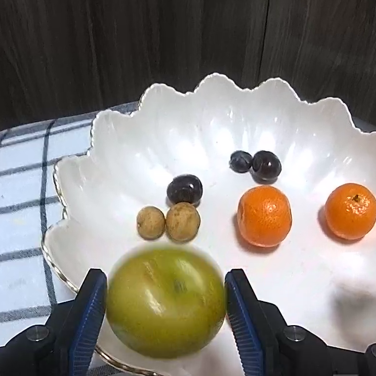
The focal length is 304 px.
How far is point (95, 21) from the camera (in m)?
0.58
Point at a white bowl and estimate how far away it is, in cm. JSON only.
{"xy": [268, 139], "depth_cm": 28.0}
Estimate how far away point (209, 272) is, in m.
0.10
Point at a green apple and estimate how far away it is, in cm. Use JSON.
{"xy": [166, 302], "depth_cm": 9.3}
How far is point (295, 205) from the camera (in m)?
0.25
